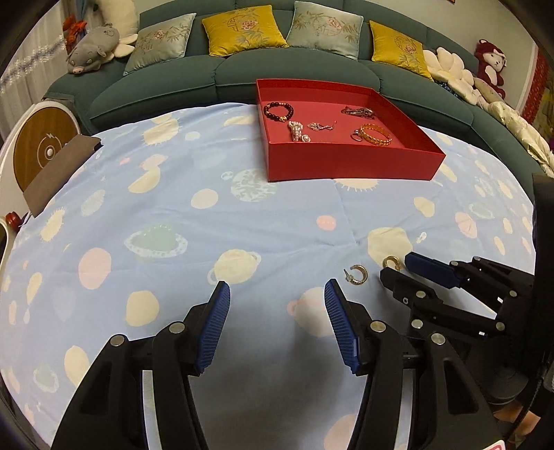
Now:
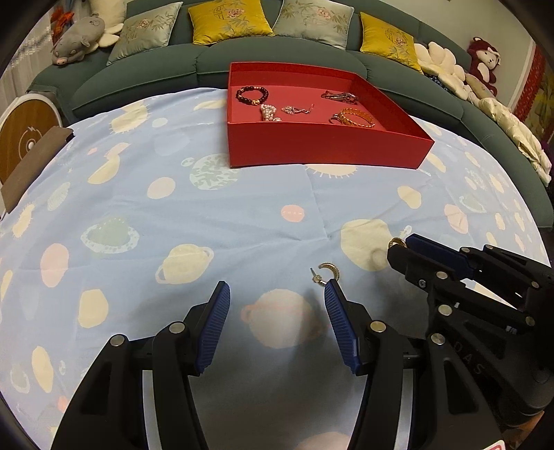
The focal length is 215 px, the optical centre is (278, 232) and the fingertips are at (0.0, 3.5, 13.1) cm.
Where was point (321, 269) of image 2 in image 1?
[352, 270]
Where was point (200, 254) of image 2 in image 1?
[248, 258]
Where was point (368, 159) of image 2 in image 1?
[388, 173]
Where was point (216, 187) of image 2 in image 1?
[257, 199]
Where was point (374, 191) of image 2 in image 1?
[394, 202]
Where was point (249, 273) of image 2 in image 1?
[291, 274]
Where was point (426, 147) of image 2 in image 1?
[438, 161]
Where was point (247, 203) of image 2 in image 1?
[286, 214]
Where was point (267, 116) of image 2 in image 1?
[297, 133]
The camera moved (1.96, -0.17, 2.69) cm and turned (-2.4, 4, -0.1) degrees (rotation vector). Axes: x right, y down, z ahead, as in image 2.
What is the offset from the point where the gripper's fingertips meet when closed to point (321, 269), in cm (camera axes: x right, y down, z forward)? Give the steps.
Match in image 1: (352, 270)
Lens distortion: too large to triangulate
Depth by eye ≈ 15.1 cm
Right of the camera = (x - centre x) × depth / focal length = (321 - 278) × 15.1 / 215 = 3.0 cm
Down from the camera = (y - centre y) × depth / focal length = (269 - 232) × 15.1 / 215 = 2.6 cm
Offset = (right, down, depth) - fingertips = (3.0, 2.6, 15.1) - (0.0, 3.5, 13.1) = (3.0, -0.9, 2.0) cm
Would the fingertips close on that exact spot? no
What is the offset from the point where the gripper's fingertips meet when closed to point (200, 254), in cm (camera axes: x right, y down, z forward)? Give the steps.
Match in image 1: (248, 258)
Lens distortion: too large to triangulate
Depth by eye ≈ 14.9 cm
Right of the camera ≈ -5.7 cm
Down from the camera ≈ 1.6 cm
Offset = (right, down, depth) - fingertips = (-5.7, 1.6, 14.9) - (0.0, 3.5, 13.1) = (-5.7, -1.9, 1.8) cm
Would the fingertips close on that exact spot? no
